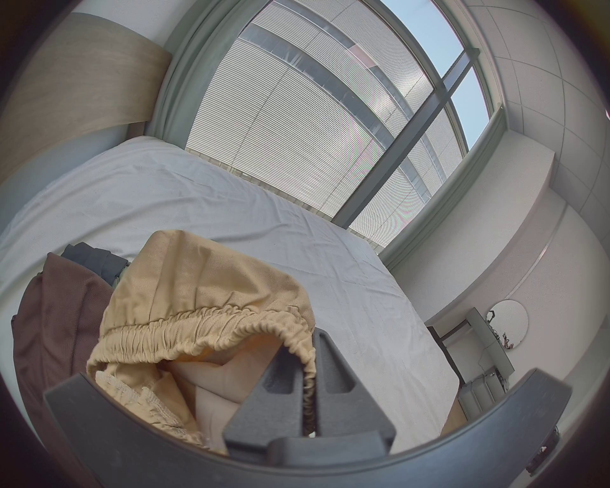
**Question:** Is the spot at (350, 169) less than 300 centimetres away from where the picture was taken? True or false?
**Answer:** true

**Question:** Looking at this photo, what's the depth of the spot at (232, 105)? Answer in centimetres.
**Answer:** 76.5 centimetres.

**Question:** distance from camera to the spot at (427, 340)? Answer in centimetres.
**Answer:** Estimated at 74.9 centimetres.

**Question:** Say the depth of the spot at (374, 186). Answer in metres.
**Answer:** Approximately 1.276 metres.

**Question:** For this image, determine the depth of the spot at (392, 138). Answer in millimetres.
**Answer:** Close to 1162 millimetres.

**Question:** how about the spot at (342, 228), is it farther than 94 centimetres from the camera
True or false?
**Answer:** true

